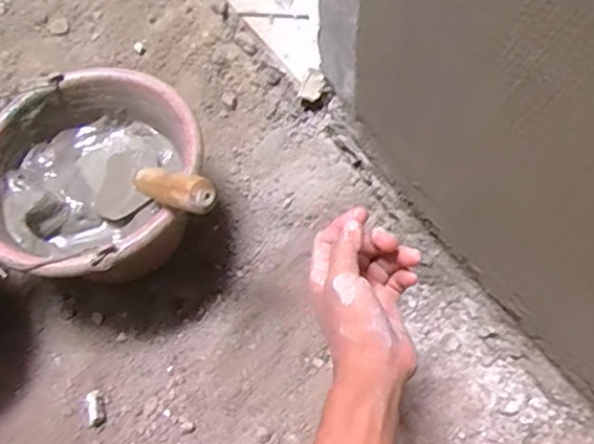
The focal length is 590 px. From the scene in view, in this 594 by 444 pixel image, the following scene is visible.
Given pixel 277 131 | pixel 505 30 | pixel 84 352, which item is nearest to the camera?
pixel 505 30

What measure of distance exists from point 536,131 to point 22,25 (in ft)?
2.744

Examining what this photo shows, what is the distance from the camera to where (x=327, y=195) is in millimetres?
779

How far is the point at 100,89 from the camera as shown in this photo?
0.678 metres

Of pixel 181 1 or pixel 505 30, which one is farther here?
pixel 181 1

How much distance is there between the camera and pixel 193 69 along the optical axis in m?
0.893

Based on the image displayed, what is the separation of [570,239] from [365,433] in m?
0.268

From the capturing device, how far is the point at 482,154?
1.812 ft

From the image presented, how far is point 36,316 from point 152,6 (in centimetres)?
53.5

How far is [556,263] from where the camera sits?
56.8 cm

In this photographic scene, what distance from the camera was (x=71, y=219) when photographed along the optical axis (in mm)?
675

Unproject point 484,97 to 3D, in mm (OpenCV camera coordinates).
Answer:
(157, -104, 515)

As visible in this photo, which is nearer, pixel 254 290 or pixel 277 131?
pixel 254 290

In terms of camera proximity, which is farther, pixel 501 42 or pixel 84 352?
pixel 84 352

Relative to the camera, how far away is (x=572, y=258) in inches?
21.37

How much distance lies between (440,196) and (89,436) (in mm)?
477

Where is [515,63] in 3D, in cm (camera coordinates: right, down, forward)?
(16.3, -11.8, 45.9)

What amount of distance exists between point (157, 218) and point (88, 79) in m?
0.210

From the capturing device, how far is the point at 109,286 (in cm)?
72.7

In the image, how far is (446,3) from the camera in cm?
48.7

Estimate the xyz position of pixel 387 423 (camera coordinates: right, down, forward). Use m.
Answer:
(0.058, 0.131, 0.385)

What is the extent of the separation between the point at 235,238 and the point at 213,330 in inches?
4.75

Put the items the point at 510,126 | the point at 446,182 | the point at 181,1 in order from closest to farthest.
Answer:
1. the point at 510,126
2. the point at 446,182
3. the point at 181,1
